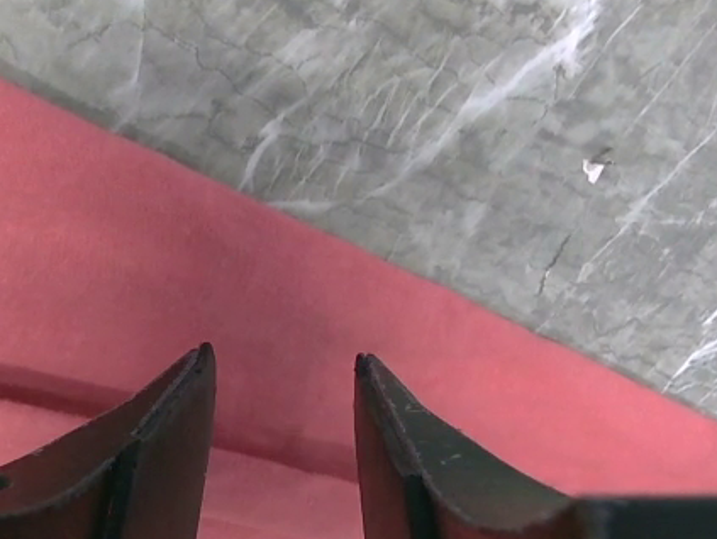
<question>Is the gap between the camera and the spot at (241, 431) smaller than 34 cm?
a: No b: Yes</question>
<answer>b: Yes</answer>
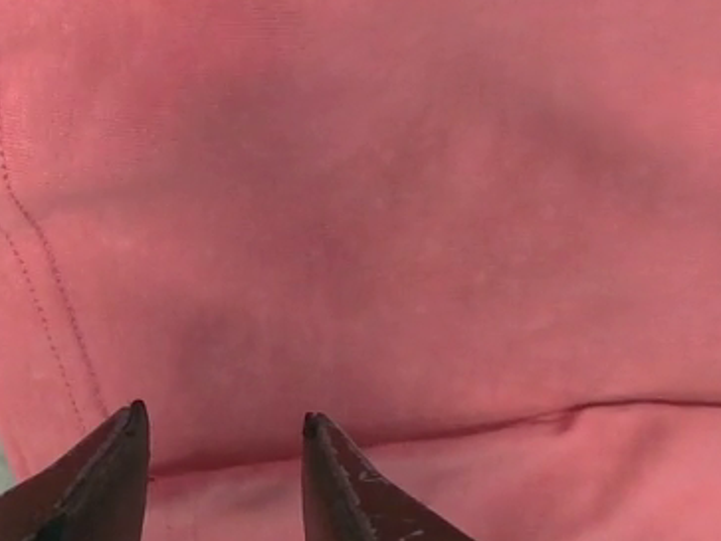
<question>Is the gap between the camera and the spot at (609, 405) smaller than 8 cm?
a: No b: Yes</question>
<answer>a: No</answer>
